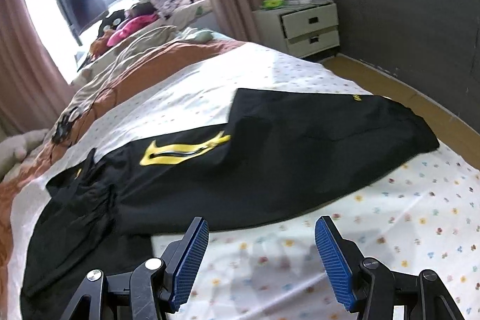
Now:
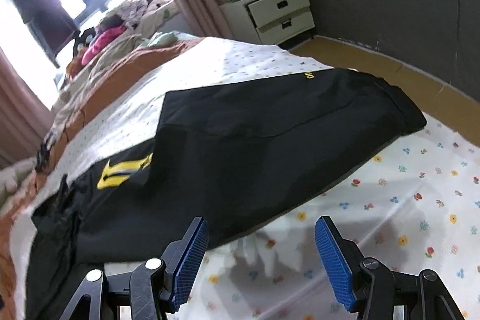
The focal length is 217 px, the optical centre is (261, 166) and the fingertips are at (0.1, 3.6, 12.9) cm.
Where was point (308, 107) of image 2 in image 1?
[358, 122]
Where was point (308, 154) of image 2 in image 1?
[361, 156]
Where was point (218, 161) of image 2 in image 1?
[296, 152]
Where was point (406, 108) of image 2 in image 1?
[427, 133]
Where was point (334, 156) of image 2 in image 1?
[379, 160]
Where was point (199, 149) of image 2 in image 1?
[281, 141]
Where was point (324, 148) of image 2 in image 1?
[372, 154]
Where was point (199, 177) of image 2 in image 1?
[280, 163]
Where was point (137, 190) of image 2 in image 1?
[205, 170]
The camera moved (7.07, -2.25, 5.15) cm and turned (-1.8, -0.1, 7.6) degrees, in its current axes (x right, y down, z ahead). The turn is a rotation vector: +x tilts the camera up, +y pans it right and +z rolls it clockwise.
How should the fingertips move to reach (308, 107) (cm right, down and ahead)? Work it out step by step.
Same point in image 1: (358, 122)
Lens distortion: too large to triangulate
Depth by eye ≈ 19.5 cm
Right of the camera ≈ 4.4 cm
Down from the camera ≈ -5.6 cm
Offset = (right, down, depth) - fingertips = (4.4, -5.6, 19.5) - (0.1, 3.6, 12.9) = (4.3, -9.2, 6.6) cm
Is that point where the fingertips would close? no
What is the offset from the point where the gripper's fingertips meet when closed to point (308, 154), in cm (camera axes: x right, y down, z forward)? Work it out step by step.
Same point in image 1: (361, 156)
Lens distortion: too large to triangulate
Depth by eye ≈ 16.6 cm
Right of the camera = (x - centre x) * depth / focal length = (308 - 261) * 16.6 / 217 = 3.6 cm
Down from the camera = (y - centre y) * depth / focal length = (154 - 166) * 16.6 / 217 = -0.9 cm
Offset = (right, down, depth) - fingertips = (3.6, -0.9, 16.6) - (0.1, 3.6, 12.9) = (3.5, -4.5, 3.7) cm
Is that point where the fingertips would close? no
